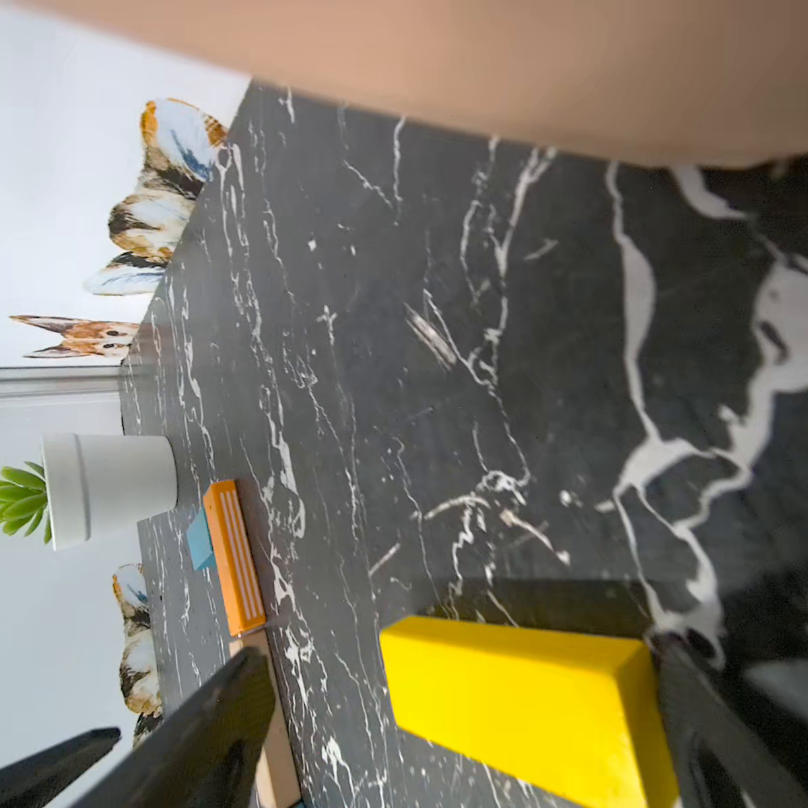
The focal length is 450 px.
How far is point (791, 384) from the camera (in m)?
0.076
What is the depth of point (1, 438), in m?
0.590
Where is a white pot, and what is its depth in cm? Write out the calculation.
Pixel: (112, 475)
Opposite edges: (105, 435), (116, 529)
Size in the image = √((116 - 105)² + (529 - 435)²) = 95 px
True size ≈ 7.7 cm
Distance = focal length × true size / size in the image = 450 × 7.7 / 95 = 36.5 cm
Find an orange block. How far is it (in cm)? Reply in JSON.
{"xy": [242, 596], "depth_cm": 26.5}
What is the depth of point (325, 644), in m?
0.211
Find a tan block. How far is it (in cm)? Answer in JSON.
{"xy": [278, 776], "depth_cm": 24.7}
